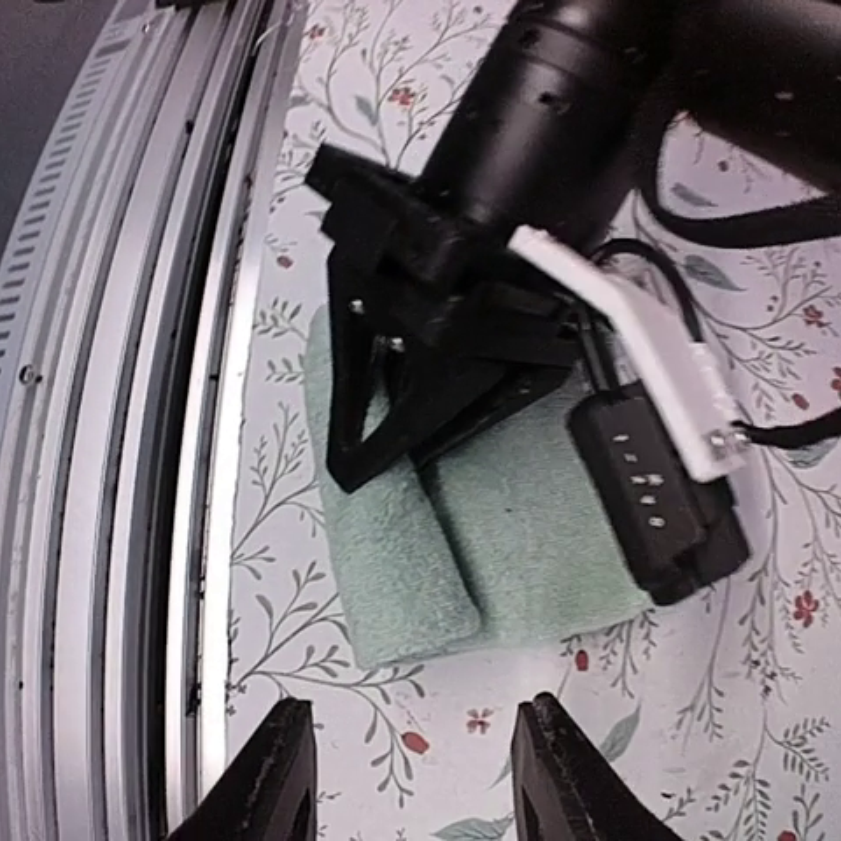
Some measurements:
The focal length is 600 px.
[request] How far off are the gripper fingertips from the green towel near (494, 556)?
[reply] 12.0 centimeters
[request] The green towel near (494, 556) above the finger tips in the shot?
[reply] yes
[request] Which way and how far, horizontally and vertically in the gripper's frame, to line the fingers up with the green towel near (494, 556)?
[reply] 3.1 centimeters right, 4.7 centimeters down
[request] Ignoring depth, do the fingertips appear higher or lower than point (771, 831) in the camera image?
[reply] higher
